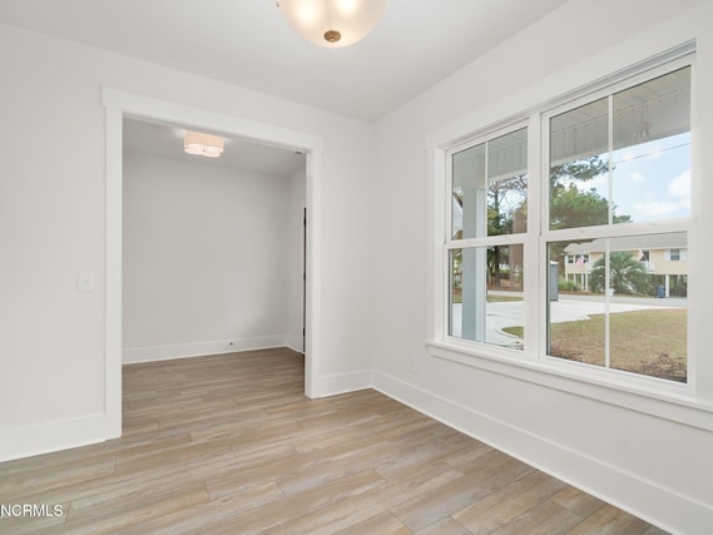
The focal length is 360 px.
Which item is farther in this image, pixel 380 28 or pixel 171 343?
pixel 171 343

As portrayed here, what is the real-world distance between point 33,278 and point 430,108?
11.0 feet

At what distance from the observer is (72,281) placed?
253cm

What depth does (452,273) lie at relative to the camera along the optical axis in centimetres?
318

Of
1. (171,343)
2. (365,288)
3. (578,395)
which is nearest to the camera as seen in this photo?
(578,395)

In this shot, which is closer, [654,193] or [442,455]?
[654,193]

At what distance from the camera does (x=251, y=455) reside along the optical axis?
2.41 meters

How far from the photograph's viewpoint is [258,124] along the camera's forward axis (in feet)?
10.7

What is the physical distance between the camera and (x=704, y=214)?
5.52 feet

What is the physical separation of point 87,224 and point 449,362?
300 cm

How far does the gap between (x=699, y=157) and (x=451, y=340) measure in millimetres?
2000

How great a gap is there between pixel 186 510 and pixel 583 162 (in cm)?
303

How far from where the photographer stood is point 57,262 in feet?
8.14

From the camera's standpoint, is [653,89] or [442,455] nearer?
[653,89]

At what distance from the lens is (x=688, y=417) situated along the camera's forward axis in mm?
1702

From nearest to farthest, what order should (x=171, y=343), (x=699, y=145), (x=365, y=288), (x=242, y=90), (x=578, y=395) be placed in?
(x=699, y=145) < (x=578, y=395) < (x=242, y=90) < (x=365, y=288) < (x=171, y=343)

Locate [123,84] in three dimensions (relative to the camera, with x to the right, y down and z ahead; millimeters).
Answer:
(-1789, -1404, 2713)

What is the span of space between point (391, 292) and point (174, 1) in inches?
111

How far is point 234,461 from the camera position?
2.33 m

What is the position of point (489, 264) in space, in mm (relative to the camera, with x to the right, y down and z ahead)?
(1051, -20, 2847)

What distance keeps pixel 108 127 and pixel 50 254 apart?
1.02 m

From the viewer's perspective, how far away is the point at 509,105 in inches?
100.0

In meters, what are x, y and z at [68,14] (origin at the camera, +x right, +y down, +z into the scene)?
(-1.86, -1.63, 2.27)
